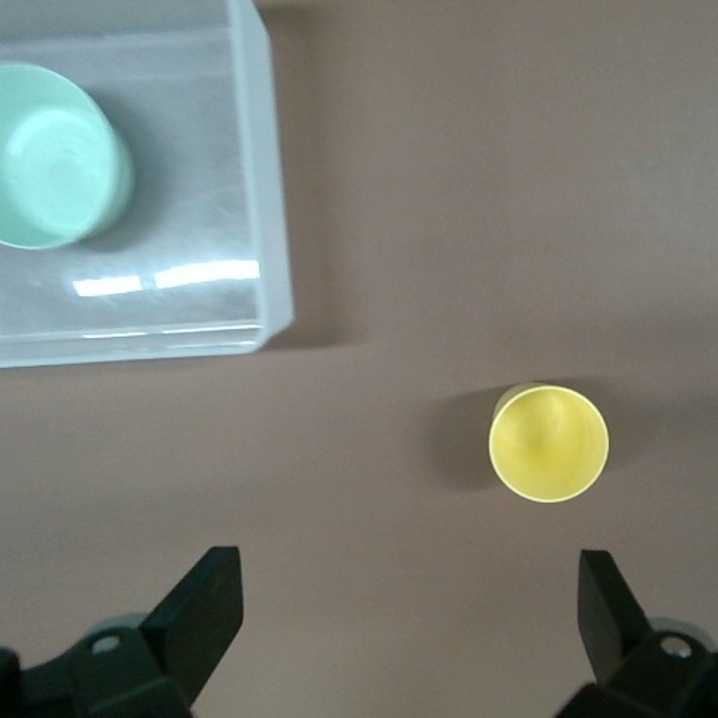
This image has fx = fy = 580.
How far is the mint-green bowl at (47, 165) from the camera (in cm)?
38.9
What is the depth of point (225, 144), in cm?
42.3
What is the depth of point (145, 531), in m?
0.459
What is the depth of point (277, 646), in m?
0.472
